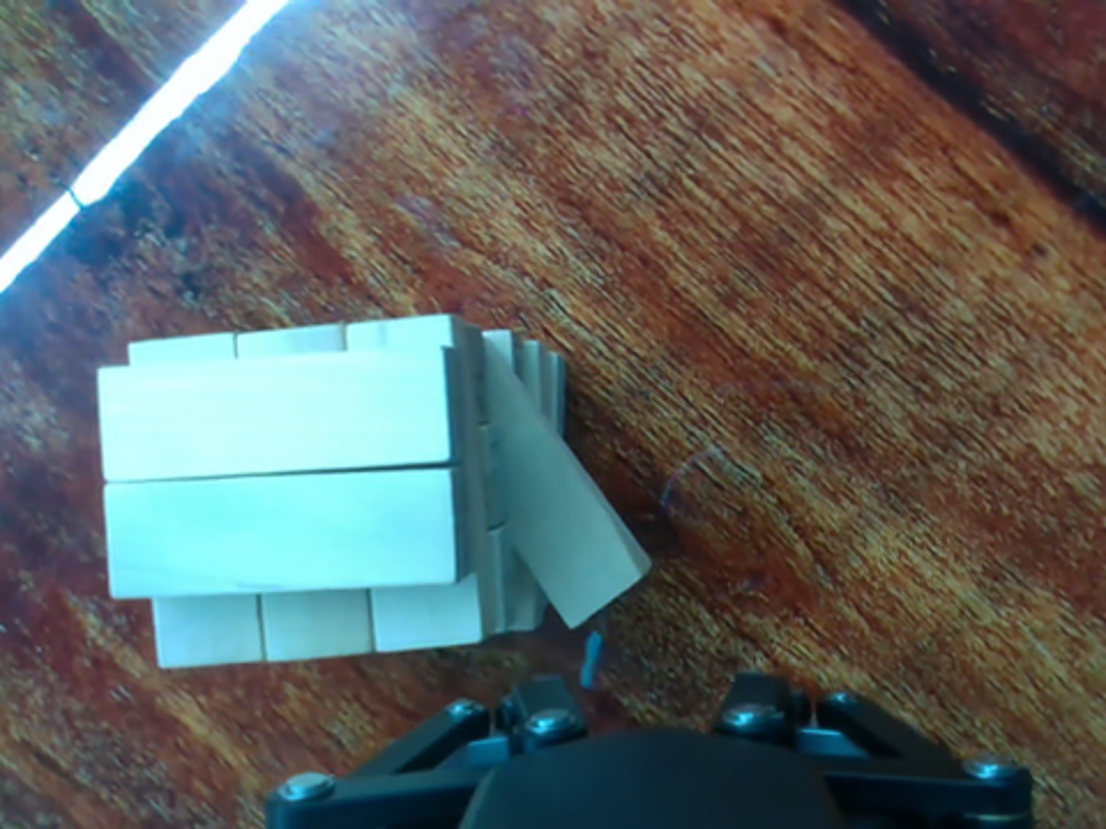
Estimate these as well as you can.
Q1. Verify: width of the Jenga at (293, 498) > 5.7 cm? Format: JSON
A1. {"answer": true}

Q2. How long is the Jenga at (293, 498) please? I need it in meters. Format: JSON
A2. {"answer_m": 0.108}

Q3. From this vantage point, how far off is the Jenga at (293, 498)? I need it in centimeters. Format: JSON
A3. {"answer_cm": 22.7}

